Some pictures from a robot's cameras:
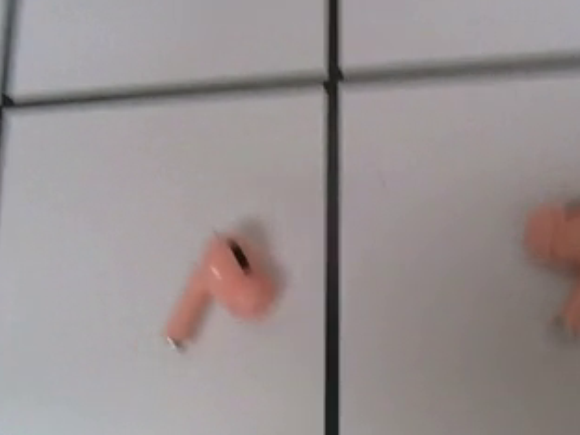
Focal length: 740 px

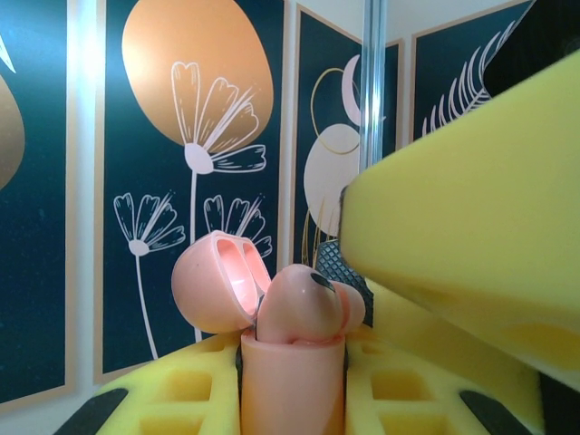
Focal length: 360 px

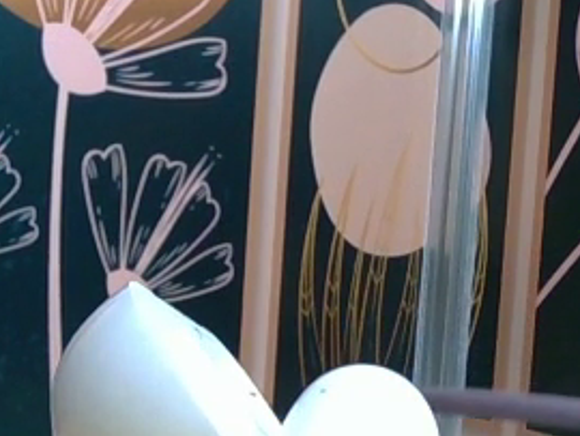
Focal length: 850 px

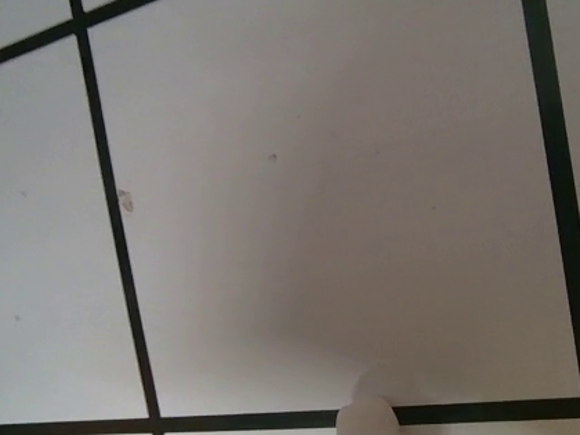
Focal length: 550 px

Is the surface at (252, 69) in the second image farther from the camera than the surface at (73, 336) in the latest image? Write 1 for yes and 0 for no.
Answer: 1
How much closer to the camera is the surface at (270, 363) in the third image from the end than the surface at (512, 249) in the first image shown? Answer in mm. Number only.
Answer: 115
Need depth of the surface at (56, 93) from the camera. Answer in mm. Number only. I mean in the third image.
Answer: 597
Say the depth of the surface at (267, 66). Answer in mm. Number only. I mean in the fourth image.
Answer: 119
